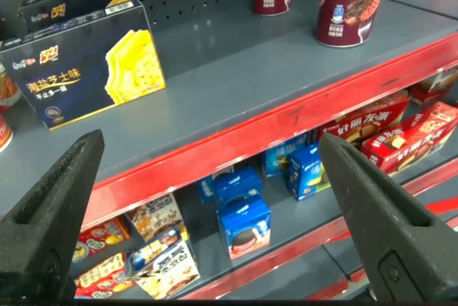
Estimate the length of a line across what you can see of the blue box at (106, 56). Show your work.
True span ~ 15.5 cm
Edges: (21, 88), (153, 39)
Apparent span = sqrt((153 - 21)**2 + (88 - 39)**2) = 141 px
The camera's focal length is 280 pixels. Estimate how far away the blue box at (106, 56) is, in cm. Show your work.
Depth = focal length * true span / apparent span = 280 * 15.5 / 141 = 30.8 cm
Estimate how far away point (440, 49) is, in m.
0.353
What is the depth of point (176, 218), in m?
0.657
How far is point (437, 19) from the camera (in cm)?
37.2
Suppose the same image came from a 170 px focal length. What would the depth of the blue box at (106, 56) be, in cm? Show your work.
Depth = focal length * true span / apparent span = 170 * 15.5 / 141 = 18.7 cm
